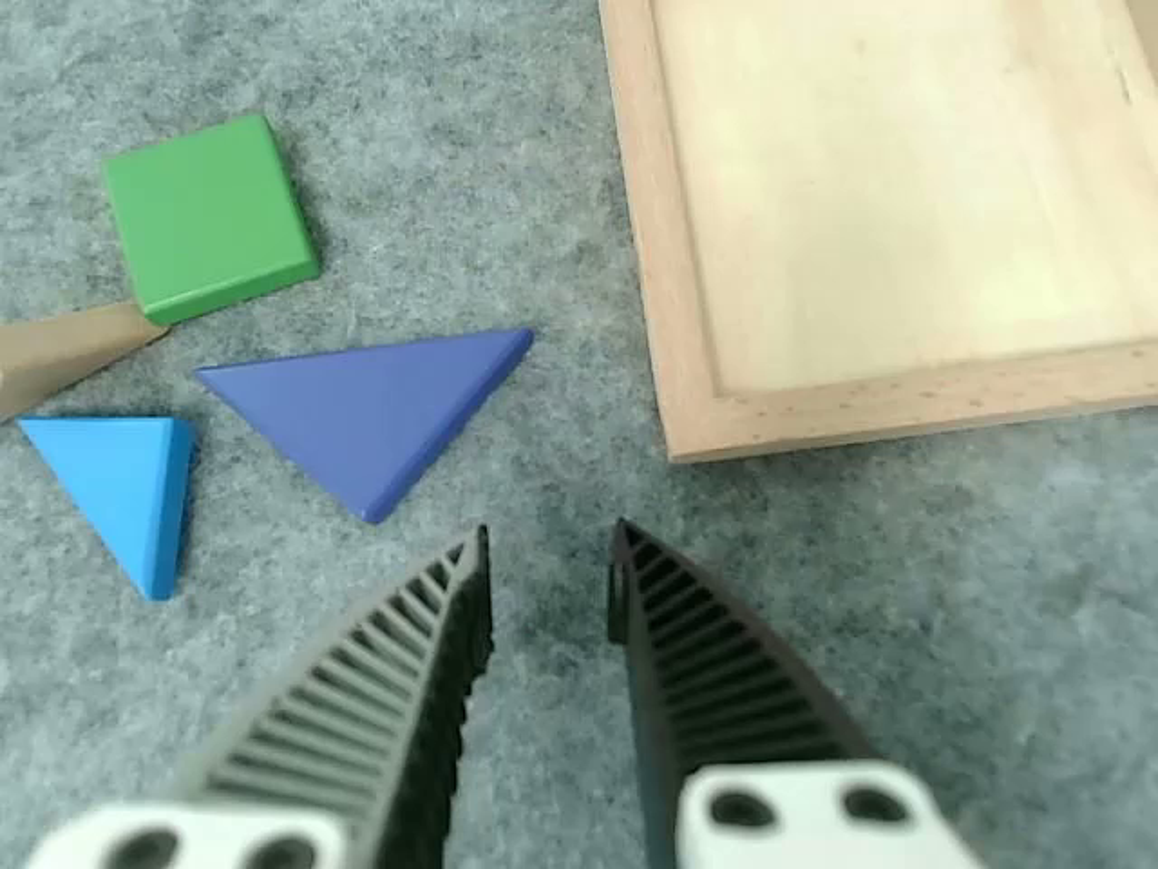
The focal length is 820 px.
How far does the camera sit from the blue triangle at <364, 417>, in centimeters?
Approx. 15.5 centimeters
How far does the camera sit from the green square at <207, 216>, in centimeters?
Approx. 16.8 centimeters
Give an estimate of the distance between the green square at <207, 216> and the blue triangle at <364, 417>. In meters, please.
Approx. 0.056 meters
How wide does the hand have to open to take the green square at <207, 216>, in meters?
Approx. 0.036 meters
